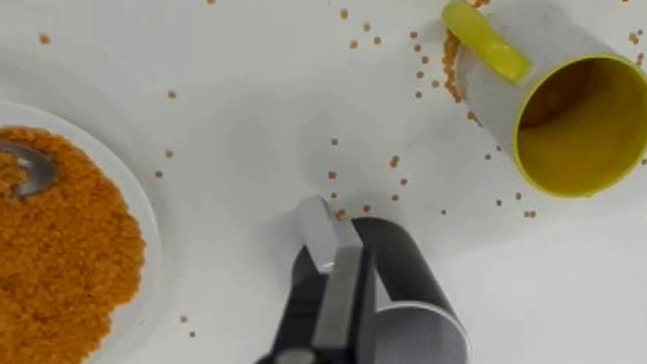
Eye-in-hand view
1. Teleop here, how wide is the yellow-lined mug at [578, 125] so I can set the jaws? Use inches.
2.9
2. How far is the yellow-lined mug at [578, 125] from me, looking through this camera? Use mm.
499
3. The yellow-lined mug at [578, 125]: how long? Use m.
0.118
